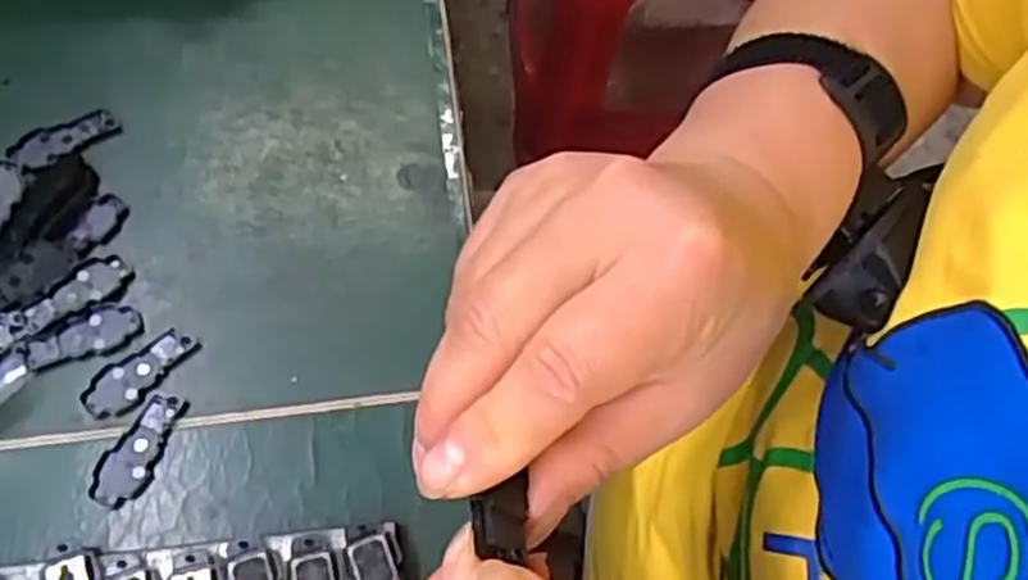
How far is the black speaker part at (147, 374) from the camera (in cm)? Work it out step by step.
Edges: (91, 415), (178, 332)
True size ≈ 4.0 cm
Size in pixels = √((178 − 91)² + (415 − 332)²) = 120 px
Focal length ≈ 890 px
Distance = focal length × true size / size in pixels = 890 × 4.0 / 120 = 29.7 cm
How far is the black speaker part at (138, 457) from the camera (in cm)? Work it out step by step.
Edges: (175, 395), (102, 506)
True size ≈ 4.2 cm
Size in pixels = √((175 − 102)² + (506 − 395)²) = 133 px
Distance = focal length × true size / size in pixels = 890 × 4.2 / 133 = 28.1 cm
